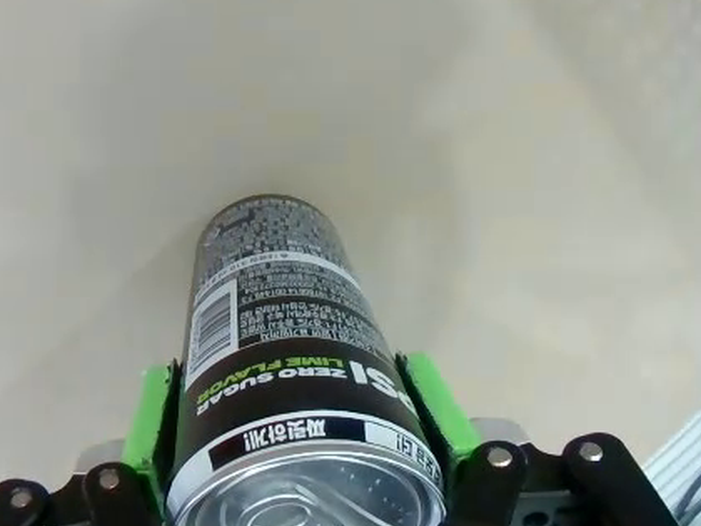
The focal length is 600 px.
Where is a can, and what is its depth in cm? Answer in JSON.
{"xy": [306, 486], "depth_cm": 9.9}
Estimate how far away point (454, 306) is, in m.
0.255
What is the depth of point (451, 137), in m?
0.227
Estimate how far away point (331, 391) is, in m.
0.108
